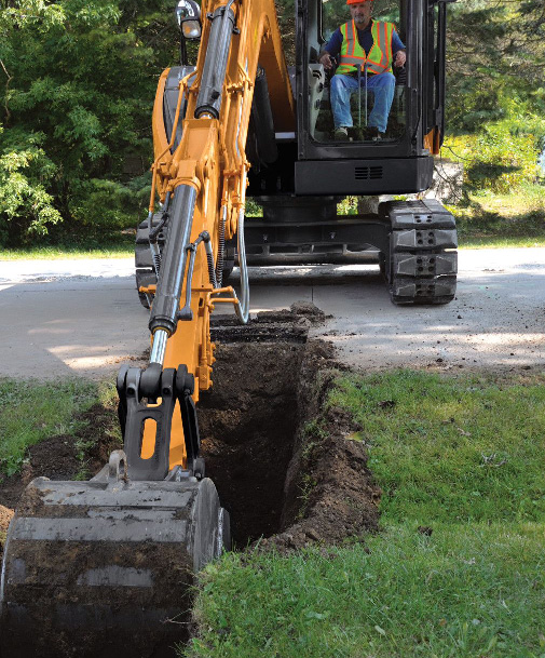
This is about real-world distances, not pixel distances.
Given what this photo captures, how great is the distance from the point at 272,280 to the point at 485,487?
736cm

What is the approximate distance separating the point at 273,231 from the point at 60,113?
10.4 m

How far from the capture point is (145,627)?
3.25 metres

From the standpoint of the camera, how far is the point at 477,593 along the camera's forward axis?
3.29 metres

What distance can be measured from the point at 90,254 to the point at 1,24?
627 cm

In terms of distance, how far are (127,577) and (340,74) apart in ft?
21.0

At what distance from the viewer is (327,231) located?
1048cm

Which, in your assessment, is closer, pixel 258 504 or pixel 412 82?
pixel 258 504

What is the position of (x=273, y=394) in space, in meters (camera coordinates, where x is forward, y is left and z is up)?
(7.21, -0.01, -0.54)

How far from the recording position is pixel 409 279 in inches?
364

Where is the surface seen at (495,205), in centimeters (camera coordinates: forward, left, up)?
(2364, -599, 330)

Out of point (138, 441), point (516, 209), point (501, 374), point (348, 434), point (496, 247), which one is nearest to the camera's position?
point (138, 441)

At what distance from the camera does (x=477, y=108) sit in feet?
61.9

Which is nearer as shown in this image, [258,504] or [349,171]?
[258,504]

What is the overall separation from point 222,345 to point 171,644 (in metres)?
4.57

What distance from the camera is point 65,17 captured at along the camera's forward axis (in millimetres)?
18033

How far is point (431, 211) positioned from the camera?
31.6ft

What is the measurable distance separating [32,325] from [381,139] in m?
4.09

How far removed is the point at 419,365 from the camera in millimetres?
6596

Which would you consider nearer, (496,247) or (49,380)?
(49,380)

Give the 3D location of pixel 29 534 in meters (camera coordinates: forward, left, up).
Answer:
(3.32, 0.94, -0.79)

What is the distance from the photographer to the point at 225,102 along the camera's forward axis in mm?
5443

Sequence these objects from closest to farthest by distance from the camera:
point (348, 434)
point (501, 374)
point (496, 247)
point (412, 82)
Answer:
point (348, 434) < point (501, 374) < point (412, 82) < point (496, 247)
